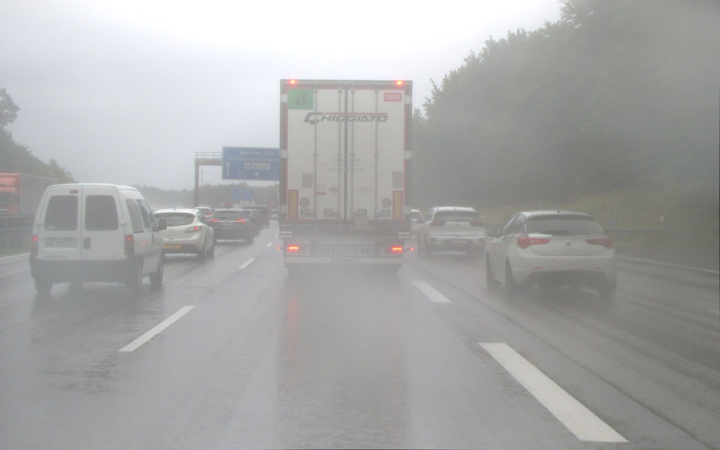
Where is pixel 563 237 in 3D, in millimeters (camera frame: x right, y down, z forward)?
(3196, 265, 19980)

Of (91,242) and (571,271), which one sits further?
(91,242)

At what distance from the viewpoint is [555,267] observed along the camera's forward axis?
20.0 metres

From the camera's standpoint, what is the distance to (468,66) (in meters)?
24.9

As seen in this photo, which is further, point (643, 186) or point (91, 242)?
point (643, 186)

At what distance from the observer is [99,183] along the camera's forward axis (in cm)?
2120

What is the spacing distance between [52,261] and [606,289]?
8957 mm

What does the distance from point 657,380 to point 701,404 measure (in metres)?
1.41

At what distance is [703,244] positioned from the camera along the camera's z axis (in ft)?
178

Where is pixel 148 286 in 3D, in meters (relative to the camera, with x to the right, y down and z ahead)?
(-3.48, 1.09, 21.38)

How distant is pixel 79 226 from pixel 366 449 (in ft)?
24.3

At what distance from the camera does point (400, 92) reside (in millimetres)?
25009

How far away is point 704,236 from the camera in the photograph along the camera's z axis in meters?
55.0

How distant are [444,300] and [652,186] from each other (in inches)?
1790

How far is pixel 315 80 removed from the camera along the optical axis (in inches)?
982

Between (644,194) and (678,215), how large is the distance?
3.92m

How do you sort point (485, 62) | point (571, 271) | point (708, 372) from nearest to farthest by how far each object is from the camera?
point (708, 372) < point (571, 271) < point (485, 62)

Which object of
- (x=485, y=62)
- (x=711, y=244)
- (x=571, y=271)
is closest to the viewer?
(x=571, y=271)

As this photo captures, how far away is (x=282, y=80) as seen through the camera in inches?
978

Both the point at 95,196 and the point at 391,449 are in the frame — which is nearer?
the point at 95,196

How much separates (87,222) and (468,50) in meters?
8.21

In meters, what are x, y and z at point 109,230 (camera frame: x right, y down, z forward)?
(-4.10, 0.15, 21.24)

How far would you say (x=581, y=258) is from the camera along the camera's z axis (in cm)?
1993
